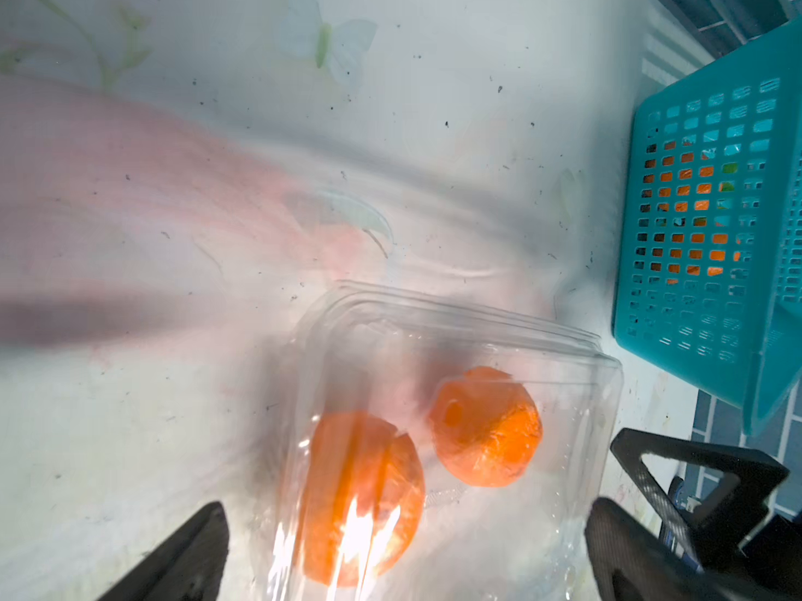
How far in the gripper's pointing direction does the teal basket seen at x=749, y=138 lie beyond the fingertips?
Approx. 19.3 centimetres.

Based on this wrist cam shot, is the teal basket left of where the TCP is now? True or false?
False.

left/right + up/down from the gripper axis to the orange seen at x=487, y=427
4.1 centimetres to the right, 5.4 centimetres down.

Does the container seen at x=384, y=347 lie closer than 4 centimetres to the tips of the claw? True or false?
False.

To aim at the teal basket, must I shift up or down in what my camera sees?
Up.

